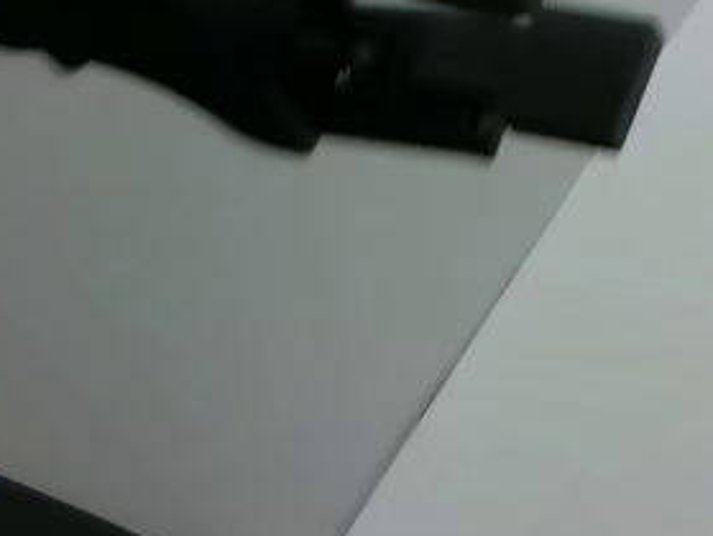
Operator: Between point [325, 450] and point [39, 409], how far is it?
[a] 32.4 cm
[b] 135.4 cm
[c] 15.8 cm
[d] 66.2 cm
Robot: c
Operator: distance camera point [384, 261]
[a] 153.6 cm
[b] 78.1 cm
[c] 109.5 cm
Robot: b
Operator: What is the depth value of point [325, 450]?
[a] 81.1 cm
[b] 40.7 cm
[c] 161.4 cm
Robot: a
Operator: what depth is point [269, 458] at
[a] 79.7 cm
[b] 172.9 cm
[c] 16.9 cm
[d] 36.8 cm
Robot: a
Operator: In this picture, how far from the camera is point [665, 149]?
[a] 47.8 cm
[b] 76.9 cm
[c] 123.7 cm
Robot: b
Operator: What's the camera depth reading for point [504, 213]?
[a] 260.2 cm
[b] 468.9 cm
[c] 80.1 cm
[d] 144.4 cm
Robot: c
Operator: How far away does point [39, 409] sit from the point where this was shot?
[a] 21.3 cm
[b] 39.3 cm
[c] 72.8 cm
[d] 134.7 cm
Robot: c
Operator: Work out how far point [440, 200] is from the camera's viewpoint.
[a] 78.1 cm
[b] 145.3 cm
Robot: a
